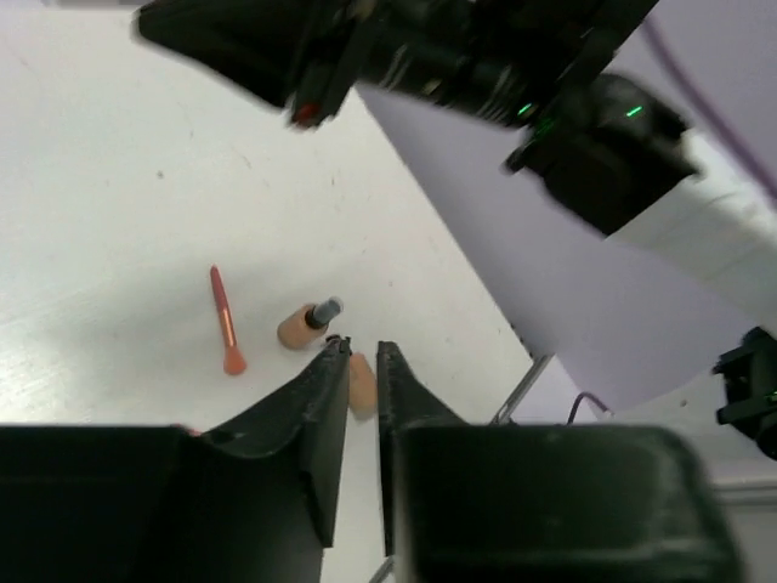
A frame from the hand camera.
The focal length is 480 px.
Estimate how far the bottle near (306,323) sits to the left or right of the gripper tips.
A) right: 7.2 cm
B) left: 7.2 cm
B
